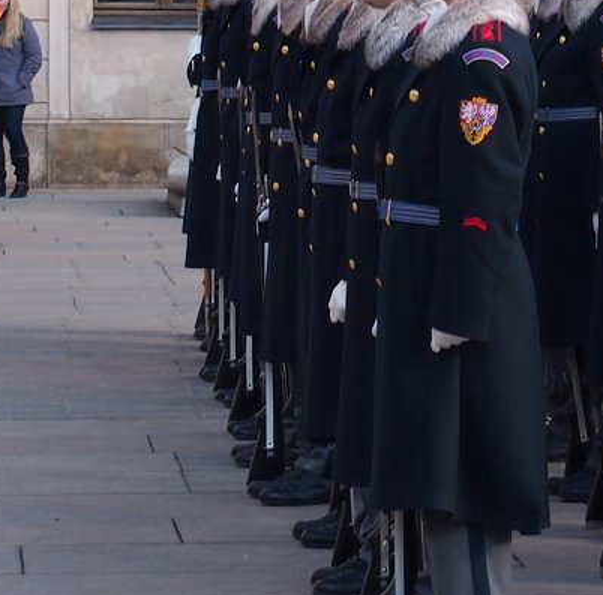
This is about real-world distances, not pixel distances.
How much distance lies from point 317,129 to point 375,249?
178cm

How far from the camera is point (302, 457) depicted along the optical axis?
13.7 m

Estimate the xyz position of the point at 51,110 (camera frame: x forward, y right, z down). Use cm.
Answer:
(3325, -200, -150)

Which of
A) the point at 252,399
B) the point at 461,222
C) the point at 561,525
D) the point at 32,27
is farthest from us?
the point at 32,27

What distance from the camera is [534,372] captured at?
29.8 feet

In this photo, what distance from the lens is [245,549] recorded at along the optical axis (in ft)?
39.9

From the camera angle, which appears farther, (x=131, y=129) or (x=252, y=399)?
(x=131, y=129)

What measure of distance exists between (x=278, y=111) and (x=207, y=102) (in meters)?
3.50

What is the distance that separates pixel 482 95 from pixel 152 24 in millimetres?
24857

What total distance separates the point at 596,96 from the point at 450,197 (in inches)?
185

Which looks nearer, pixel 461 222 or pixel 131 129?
pixel 461 222

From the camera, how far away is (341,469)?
32.8 ft

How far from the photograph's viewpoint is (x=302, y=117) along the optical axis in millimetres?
12439

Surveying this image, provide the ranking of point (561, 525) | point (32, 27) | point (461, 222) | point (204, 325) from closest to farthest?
point (461, 222) → point (561, 525) → point (204, 325) → point (32, 27)

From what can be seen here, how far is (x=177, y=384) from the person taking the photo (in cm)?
1738

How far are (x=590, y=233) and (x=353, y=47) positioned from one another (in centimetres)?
229

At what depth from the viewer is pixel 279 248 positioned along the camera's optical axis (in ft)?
43.3

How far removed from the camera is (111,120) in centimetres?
3336

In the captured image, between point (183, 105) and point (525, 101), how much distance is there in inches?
969

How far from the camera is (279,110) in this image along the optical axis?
1333cm

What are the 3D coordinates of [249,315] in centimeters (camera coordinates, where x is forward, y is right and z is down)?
(1409, -18, 6)

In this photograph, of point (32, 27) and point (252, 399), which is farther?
point (32, 27)

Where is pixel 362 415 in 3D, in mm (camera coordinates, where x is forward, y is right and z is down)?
(9946, 146, 285)
